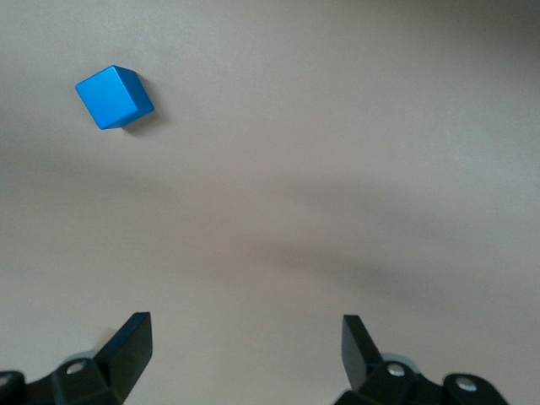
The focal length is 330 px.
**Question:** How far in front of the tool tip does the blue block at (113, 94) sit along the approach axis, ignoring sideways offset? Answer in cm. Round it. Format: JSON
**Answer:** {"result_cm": 19}

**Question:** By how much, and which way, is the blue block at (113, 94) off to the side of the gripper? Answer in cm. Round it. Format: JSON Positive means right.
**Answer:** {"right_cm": -15}

